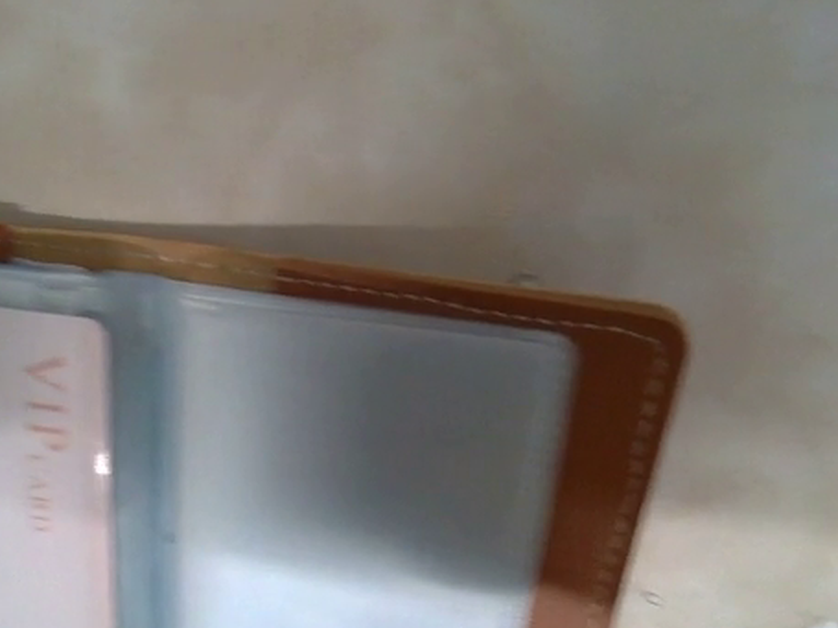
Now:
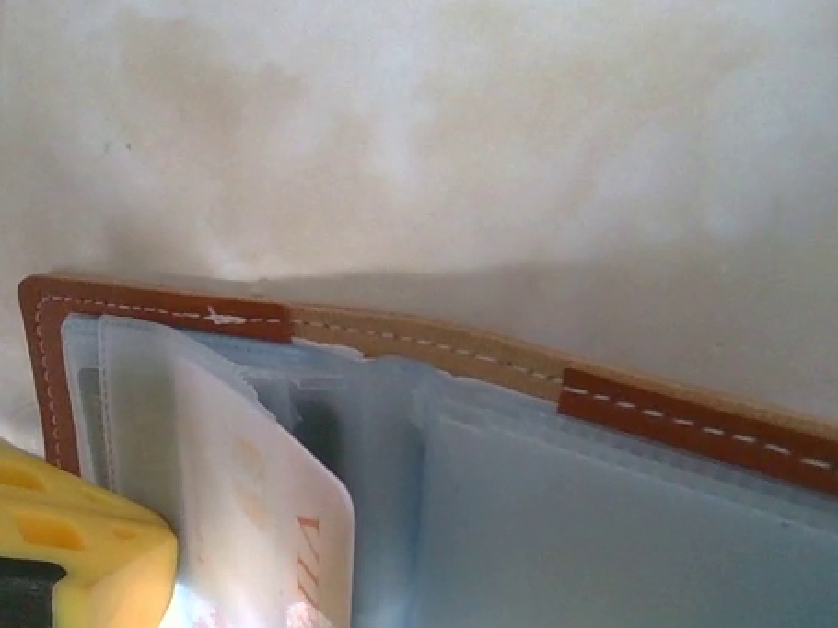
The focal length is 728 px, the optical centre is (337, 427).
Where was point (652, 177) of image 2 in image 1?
[321, 120]
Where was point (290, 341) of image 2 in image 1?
[10, 261]
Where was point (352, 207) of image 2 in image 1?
[70, 133]
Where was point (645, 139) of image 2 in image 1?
[314, 88]
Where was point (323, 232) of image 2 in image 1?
[42, 157]
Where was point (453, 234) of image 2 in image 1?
[165, 162]
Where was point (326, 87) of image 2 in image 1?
[42, 19]
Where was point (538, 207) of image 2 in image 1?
[235, 140]
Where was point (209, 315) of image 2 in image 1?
out of view
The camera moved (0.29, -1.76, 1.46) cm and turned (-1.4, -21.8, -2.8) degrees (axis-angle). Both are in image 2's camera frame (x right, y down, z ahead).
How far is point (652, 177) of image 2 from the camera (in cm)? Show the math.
Match in image 1: (321, 120)
Lens distortion: small
With the camera's turn undone = (321, 120) rotated by (1.4, 21.8, 2.8) degrees = (629, 82)
Shift in y = 82 - 177 = -95 px
Pixels from centre = 82 - 427 = -345 px
Depth = (focal length * move down - pixels from centre * move ahead) / shift = (728 * (-1.76) - (-345) * 1.46) / (-95) = (-1281.28 - (-503.7)) / (-95) = -777.58 / (-95) = 8.2 cm
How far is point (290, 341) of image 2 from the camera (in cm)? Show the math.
Match in image 1: (10, 261)
Lens distortion: small
With the camera's turn undone = (10, 261) rotated by (1.4, 21.8, 2.8) degrees = (314, 249)
Shift in y = 249 - 341 = -92 px
Pixels from centre = 249 - 427 = -178 px
Depth = (focal length * move down - pixels from centre * move ahead) / shift = (728 * (-1.76) - (-178) * 1.46) / (-92) = (-1281.28 - (-259.88)) / (-92) = -1021.4 / (-92) = 11.1 cm
